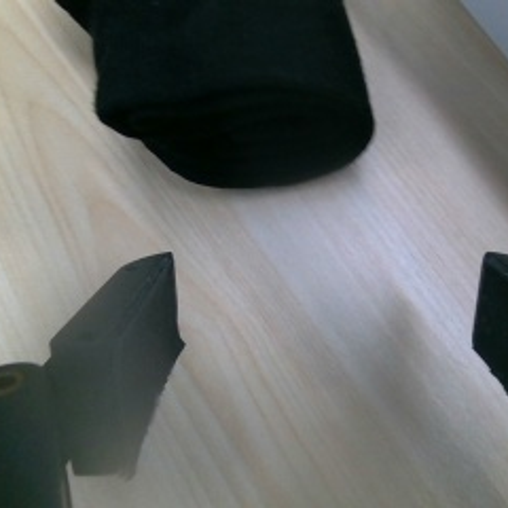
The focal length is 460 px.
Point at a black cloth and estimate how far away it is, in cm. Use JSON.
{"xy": [231, 77], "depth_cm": 10.9}
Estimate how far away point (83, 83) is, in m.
0.159
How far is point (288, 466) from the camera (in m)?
0.132
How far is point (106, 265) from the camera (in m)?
0.146
